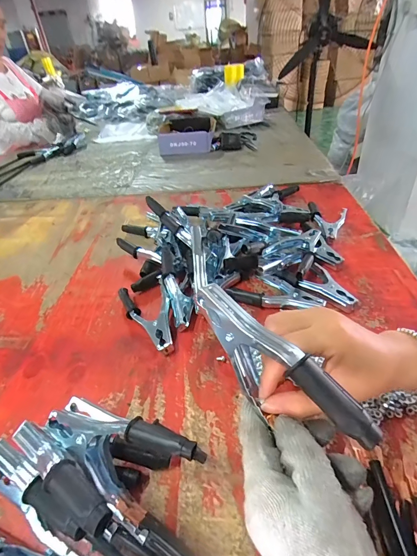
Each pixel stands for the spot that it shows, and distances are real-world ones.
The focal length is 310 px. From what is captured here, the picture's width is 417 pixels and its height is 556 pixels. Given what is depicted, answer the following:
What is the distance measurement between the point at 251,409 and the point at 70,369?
0.296 metres

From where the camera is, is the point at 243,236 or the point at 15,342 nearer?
the point at 15,342

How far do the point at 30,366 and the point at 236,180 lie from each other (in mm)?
717

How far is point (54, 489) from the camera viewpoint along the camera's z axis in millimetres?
231

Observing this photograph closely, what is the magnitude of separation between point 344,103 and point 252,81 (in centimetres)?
93.6

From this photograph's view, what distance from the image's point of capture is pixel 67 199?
2.974 feet

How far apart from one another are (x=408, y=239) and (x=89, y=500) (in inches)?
81.02

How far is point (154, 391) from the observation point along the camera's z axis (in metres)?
0.393

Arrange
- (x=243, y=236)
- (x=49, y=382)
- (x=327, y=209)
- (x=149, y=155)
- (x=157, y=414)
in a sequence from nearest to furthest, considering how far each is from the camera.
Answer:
(x=157, y=414) < (x=49, y=382) < (x=243, y=236) < (x=327, y=209) < (x=149, y=155)

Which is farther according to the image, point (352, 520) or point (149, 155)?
point (149, 155)

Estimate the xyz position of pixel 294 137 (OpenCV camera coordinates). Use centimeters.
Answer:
(34.5, -56.6, 126.2)

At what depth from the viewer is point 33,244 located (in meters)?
0.712

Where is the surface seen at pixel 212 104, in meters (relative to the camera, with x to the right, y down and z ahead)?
(0.019, -0.840, 1.514)

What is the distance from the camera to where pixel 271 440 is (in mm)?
226

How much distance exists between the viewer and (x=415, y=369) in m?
0.245

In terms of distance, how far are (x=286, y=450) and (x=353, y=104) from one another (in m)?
2.745

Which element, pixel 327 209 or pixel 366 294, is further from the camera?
pixel 327 209

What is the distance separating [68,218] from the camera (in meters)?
0.806

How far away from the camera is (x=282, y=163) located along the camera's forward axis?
1.003 m

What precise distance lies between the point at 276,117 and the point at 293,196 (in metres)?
0.950

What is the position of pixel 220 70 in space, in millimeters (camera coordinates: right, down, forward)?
(85, -1501, 2267)

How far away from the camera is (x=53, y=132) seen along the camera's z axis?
55.07 inches

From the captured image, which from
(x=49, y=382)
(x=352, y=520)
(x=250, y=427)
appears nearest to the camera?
(x=352, y=520)
